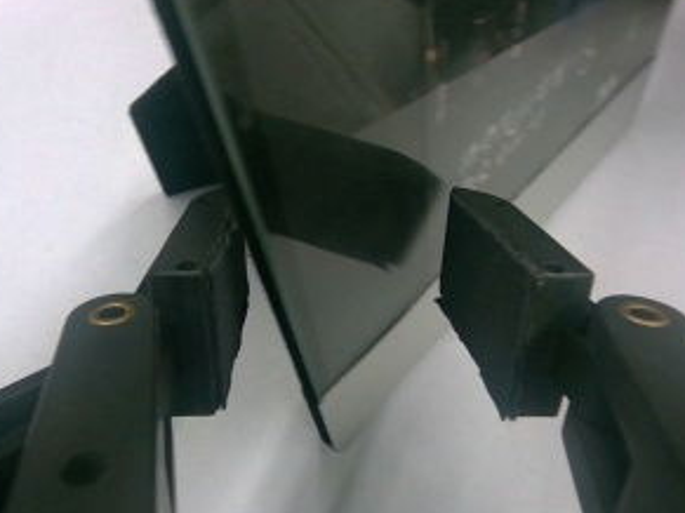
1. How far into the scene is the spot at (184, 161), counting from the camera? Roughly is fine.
16 centimetres
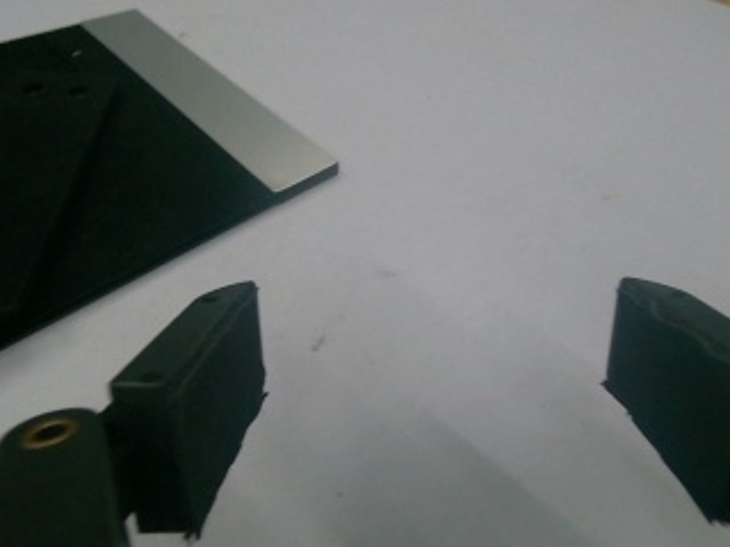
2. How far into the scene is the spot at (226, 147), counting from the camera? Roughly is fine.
19 centimetres
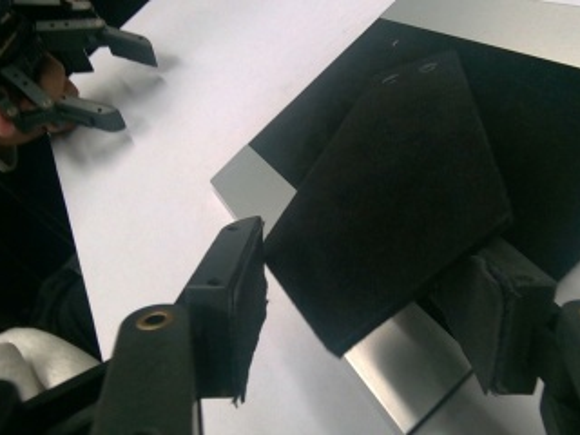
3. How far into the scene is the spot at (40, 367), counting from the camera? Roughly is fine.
28 centimetres
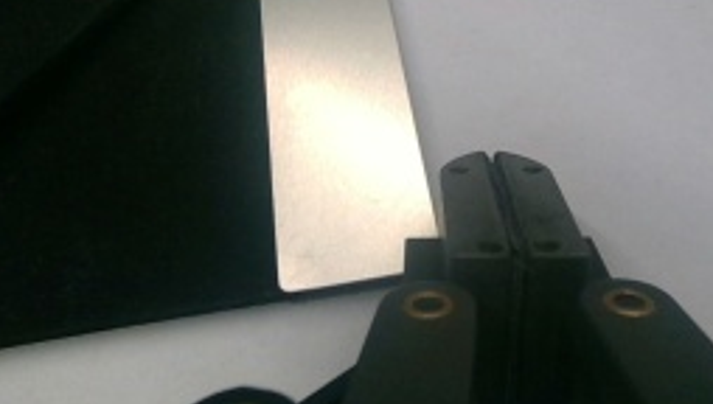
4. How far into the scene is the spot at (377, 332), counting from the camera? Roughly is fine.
7 centimetres
